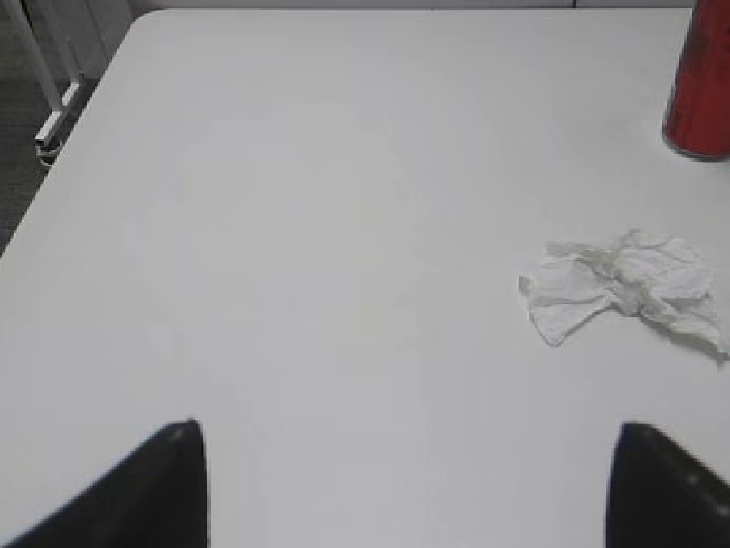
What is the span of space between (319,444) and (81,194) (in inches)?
10.15

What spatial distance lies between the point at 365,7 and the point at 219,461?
0.443m

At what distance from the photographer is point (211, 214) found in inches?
19.89

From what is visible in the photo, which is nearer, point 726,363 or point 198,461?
point 198,461

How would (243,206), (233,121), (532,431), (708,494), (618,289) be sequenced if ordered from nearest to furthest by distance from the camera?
(708,494) < (532,431) < (618,289) < (243,206) < (233,121)

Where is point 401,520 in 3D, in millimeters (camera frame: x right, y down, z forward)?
(17, 112, 355)

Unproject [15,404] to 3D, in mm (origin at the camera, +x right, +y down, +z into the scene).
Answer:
(-180, 67, 410)

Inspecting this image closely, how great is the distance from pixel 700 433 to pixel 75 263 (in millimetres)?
365

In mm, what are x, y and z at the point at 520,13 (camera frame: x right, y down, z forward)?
(131, -221, 657)

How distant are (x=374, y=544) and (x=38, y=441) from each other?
17.6 cm

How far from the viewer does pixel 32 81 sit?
1.804 m

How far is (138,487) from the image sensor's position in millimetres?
96

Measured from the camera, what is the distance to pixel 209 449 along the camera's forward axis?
386mm

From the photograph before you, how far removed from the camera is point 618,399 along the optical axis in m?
0.391

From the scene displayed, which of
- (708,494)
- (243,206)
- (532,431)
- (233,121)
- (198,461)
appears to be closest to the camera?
(708,494)

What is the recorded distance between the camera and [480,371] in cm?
40.8

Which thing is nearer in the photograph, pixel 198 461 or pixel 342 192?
pixel 198 461

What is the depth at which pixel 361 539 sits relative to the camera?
1.147 ft

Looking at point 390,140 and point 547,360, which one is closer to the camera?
point 547,360

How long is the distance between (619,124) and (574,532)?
312 millimetres

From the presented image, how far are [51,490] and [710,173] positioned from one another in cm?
43.1

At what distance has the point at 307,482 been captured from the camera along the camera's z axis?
1.215 feet

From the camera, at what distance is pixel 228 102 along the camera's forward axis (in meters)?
0.591
